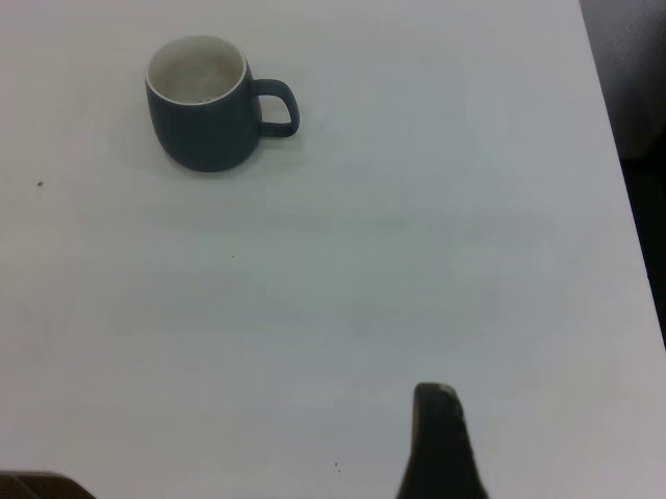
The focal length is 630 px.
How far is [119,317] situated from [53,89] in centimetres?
25.8

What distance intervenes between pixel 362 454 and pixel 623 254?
28.0 cm

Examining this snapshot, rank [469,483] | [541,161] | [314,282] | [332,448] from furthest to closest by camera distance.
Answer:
1. [541,161]
2. [314,282]
3. [332,448]
4. [469,483]

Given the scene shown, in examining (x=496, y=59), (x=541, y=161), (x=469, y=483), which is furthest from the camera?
(x=496, y=59)

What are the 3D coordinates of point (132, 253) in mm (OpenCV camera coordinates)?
(-163, -1, 532)

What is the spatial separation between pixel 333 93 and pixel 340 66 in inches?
1.44

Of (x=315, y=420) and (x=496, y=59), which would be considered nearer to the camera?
(x=315, y=420)

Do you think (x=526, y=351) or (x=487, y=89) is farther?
(x=487, y=89)

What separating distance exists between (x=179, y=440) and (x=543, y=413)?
0.878 feet

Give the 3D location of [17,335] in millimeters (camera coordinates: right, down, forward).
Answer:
(-241, 63, 496)

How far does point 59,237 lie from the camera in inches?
21.20

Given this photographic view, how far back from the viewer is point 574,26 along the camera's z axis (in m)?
0.671

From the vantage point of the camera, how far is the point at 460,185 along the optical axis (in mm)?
571

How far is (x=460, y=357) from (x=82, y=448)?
0.939 feet

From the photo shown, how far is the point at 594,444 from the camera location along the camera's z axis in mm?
462

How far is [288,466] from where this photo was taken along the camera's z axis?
1.480ft

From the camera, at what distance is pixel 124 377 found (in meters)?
0.481

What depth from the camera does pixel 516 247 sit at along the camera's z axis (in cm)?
54.0

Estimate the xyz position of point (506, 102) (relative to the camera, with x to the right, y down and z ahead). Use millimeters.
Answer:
(174, -149, 619)

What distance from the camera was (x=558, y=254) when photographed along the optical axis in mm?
538

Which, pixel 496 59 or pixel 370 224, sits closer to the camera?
pixel 370 224

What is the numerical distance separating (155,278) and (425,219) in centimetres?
23.4

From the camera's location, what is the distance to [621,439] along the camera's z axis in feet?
1.524
